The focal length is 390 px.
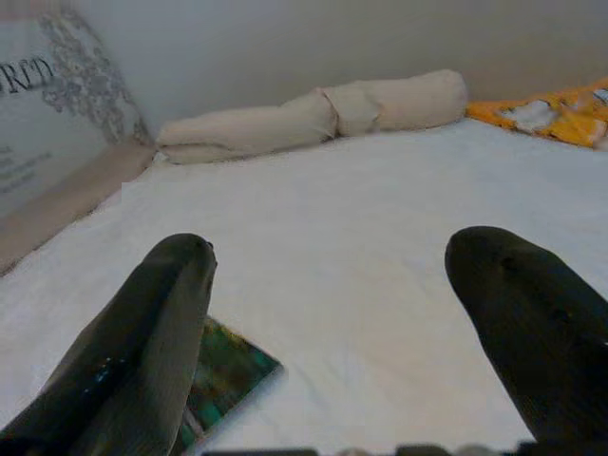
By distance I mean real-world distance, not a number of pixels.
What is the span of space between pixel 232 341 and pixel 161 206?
1.650ft

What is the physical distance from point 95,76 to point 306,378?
1099 millimetres

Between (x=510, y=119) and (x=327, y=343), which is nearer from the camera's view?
(x=327, y=343)

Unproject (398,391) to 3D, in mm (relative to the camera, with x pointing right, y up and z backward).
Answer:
(79, -138, -323)

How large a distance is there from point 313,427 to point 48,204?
785mm

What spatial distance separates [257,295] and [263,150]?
1.995 feet

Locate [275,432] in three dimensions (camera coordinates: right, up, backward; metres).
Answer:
(-0.021, -0.161, -0.304)

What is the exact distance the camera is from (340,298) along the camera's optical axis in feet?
1.468

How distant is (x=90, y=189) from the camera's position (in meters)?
0.945

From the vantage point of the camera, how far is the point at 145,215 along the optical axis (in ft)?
2.596

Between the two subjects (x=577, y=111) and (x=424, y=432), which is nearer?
(x=424, y=432)

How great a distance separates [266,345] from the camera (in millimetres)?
394

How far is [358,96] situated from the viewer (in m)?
1.023

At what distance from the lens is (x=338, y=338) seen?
38.9 centimetres

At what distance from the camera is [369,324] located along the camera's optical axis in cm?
40.2

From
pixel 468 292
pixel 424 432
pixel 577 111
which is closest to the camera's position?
pixel 468 292

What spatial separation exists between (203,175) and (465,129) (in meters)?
0.633

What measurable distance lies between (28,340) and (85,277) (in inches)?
5.36

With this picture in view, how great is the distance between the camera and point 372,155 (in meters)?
0.871

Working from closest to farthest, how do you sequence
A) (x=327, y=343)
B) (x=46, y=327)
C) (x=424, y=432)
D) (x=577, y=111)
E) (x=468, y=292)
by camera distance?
(x=468, y=292)
(x=424, y=432)
(x=327, y=343)
(x=46, y=327)
(x=577, y=111)

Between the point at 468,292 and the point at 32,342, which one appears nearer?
the point at 468,292

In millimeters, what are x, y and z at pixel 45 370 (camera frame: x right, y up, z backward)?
(-273, -154, -415)

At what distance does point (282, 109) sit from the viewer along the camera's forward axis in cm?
102.0
